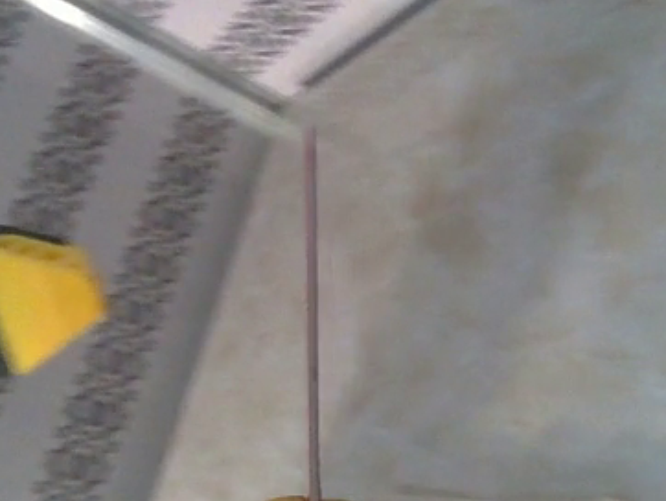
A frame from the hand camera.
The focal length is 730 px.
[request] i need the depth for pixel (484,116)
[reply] About 492 mm from the camera.
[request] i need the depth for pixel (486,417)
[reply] About 377 mm from the camera.
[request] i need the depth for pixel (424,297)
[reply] About 468 mm from the camera.
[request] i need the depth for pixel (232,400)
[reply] About 658 mm from the camera.
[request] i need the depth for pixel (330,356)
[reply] About 539 mm from the camera.
